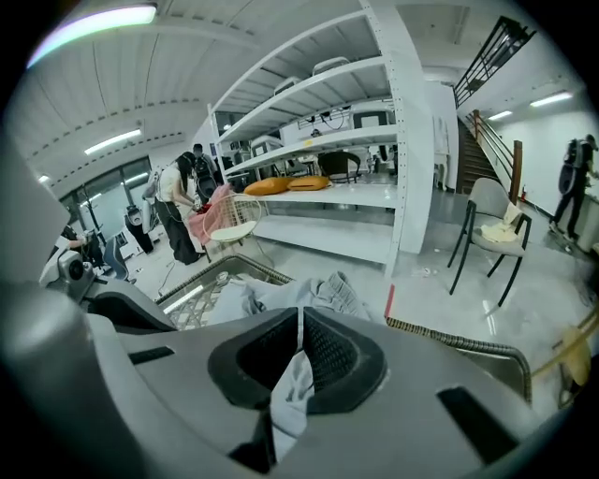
1. what's the gap in depth from the point at (325,294) to the point at (255,164)
Roughly is fine.
approx. 1149 mm
2. Measure the straight-line distance from the point at (381,219) to the pants at (328,295). Roughly is fine.
approx. 1497 mm
3. How far off is the point at (287,209) from the point at (255,164)? Roughly is fine.
approx. 881 mm
4. What is the distance between the point at (382,126) and the point at (325,294), measured point to point? Roughly is fine.
approx. 880 mm
5. Range to the pants at (328,295)? Roughly is fine.
approx. 189 mm
